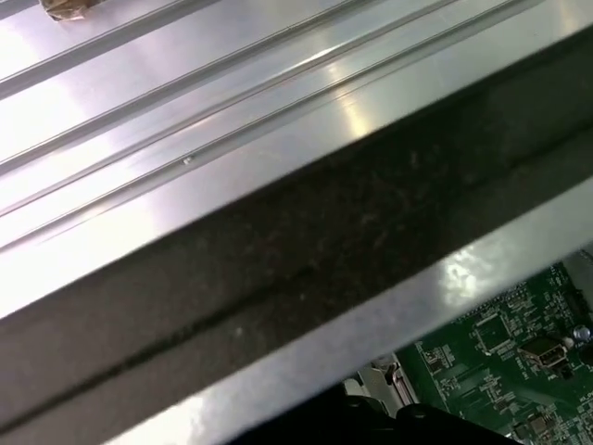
* **the slatted table at (186, 93) depth (from camera):** 203 mm
* **measured depth of the point at (82, 187):** 200 mm
* **the point at (358, 385) to the slatted table at (186, 93) dist:** 178 mm
* **the point at (316, 59) or the point at (358, 385) nearer camera:** the point at (358, 385)
* **estimated 3D distance, the point at (316, 59) to the point at (253, 102):** 44 mm
* **the point at (505, 46) to the point at (302, 98) dist:** 126 mm
* **the point at (253, 102) depth value:** 207 mm
* **estimated depth of the point at (302, 98):** 210 mm
